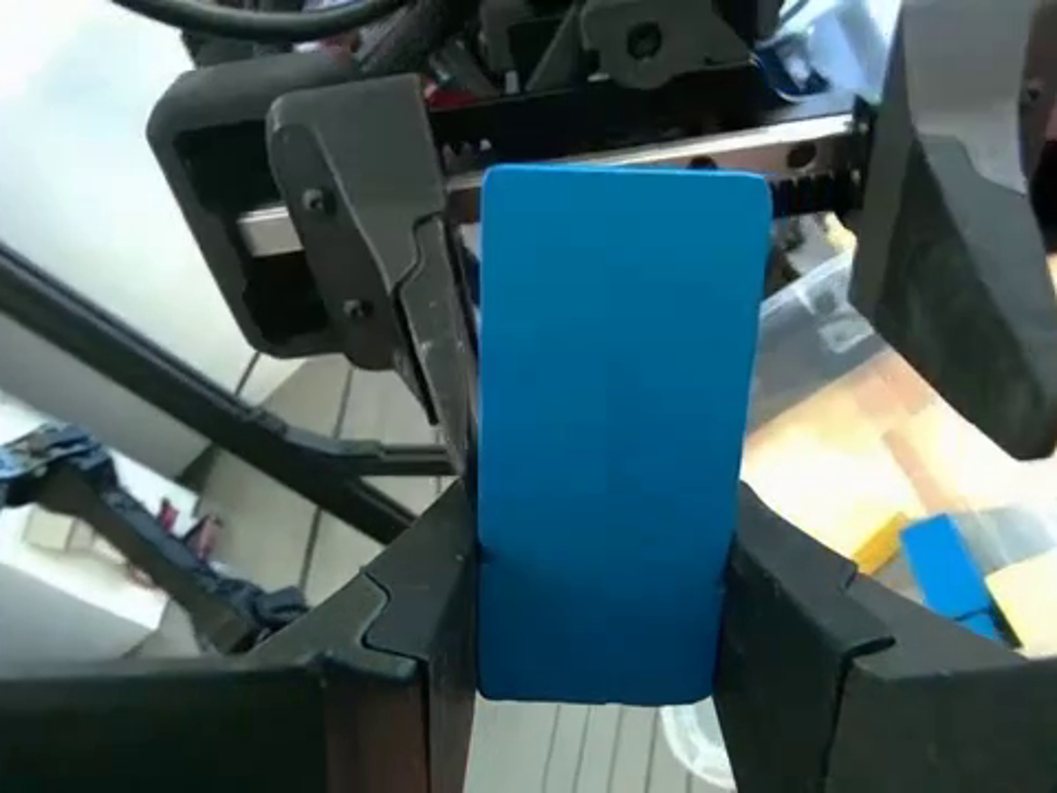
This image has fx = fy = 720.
* **longest side of the blue block:** 2.5 inches
* **the blue block_width:** 1.2 inches
